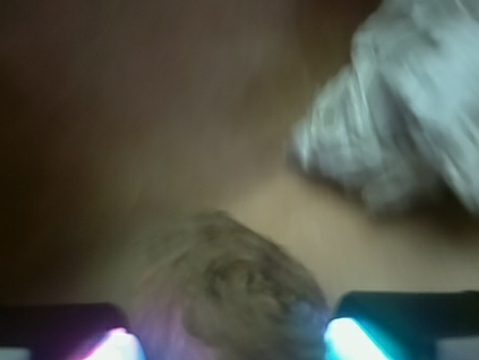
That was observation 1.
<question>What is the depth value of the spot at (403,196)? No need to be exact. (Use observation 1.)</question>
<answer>68 millimetres.</answer>
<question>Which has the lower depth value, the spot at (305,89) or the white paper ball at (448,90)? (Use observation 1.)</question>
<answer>The white paper ball at (448,90).</answer>
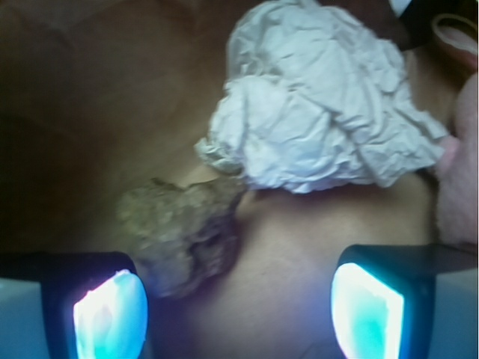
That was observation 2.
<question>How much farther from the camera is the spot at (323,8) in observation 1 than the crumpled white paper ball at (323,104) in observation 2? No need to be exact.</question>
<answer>29 millimetres.</answer>
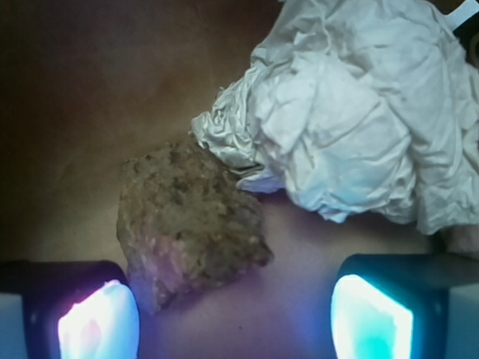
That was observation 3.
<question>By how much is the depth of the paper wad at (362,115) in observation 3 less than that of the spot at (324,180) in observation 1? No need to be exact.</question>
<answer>34 millimetres.</answer>
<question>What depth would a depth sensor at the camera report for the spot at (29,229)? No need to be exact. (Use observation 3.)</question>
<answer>68 millimetres.</answer>
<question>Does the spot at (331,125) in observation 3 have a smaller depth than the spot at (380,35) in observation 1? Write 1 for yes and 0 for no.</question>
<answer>1</answer>
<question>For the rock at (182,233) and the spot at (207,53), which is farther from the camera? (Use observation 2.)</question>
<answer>The spot at (207,53).</answer>
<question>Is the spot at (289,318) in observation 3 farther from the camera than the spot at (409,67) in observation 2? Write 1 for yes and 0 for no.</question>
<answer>0</answer>
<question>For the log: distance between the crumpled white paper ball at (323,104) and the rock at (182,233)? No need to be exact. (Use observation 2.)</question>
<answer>42 millimetres.</answer>
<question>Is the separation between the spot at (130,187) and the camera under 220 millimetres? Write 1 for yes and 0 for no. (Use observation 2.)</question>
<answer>1</answer>
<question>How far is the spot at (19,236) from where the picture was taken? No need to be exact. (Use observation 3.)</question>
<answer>67 millimetres.</answer>
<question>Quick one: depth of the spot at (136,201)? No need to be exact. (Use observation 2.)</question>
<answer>67 millimetres.</answer>
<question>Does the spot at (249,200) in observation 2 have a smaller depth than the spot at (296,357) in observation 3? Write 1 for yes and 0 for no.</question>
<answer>0</answer>
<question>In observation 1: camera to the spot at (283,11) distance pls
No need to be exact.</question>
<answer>78 millimetres.</answer>
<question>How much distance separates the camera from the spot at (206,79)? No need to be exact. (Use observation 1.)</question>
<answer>78 millimetres.</answer>
